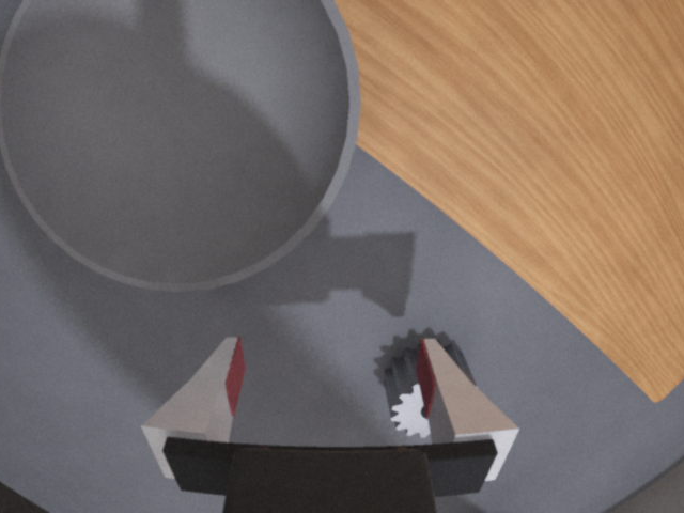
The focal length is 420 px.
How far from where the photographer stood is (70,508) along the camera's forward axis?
9.85 inches

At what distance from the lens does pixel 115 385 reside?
184mm

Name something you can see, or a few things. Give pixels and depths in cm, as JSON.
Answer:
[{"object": "bowl", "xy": [177, 130], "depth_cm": 12.7}]

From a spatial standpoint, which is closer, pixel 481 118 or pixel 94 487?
pixel 481 118

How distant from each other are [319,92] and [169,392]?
0.155m

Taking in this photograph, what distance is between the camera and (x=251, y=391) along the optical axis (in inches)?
7.45

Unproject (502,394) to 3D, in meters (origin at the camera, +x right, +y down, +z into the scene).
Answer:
(0.085, 0.073, 0.204)

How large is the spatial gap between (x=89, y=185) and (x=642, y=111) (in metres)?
0.213

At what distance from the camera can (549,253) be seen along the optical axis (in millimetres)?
164

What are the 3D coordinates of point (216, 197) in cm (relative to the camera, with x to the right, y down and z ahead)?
(-4.2, -2.0, 13.7)

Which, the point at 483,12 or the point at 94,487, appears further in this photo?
the point at 94,487

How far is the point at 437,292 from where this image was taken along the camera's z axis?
0.556 feet

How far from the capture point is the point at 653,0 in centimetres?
11.4

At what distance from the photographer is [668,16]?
0.381ft

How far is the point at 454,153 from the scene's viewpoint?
0.142 metres

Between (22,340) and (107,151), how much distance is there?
0.392 feet

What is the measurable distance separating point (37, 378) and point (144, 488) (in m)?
0.106
